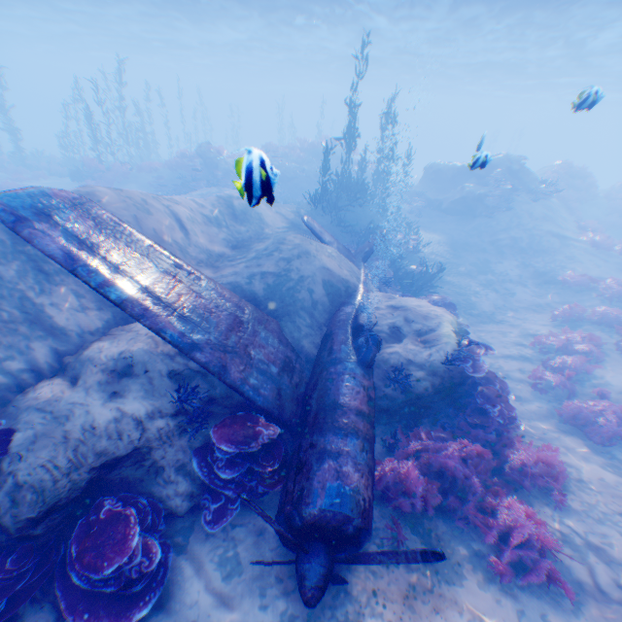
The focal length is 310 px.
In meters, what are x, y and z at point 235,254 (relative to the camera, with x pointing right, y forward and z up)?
(-2.46, 10.14, 1.85)

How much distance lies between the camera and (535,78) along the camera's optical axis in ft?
124

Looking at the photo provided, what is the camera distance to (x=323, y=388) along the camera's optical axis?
6113 mm

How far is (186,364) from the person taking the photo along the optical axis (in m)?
6.25

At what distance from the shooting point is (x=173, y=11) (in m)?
26.2

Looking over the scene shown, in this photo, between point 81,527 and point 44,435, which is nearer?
point 81,527

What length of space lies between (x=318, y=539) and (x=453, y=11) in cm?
3000

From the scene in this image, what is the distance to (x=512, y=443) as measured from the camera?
23.7 ft

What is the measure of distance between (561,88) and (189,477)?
6210cm

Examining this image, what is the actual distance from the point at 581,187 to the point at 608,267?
12.3 meters

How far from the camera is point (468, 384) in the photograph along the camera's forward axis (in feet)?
29.6

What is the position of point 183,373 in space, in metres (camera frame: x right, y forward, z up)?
(-2.54, 6.17, -1.24)

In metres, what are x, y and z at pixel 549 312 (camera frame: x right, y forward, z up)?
(10.96, 14.29, -0.07)

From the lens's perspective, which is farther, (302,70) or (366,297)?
(302,70)

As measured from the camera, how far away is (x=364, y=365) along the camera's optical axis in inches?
262

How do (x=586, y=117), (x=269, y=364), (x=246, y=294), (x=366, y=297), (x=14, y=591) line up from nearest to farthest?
(x=14, y=591), (x=269, y=364), (x=246, y=294), (x=366, y=297), (x=586, y=117)

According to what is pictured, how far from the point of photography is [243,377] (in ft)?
19.2

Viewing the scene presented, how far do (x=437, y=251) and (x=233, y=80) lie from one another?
232 feet

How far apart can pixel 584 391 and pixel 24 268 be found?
1508cm

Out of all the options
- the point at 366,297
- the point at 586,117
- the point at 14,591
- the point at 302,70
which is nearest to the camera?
the point at 14,591

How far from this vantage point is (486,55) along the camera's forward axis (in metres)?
30.5

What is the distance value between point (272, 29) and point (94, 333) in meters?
34.4

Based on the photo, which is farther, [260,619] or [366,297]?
[366,297]
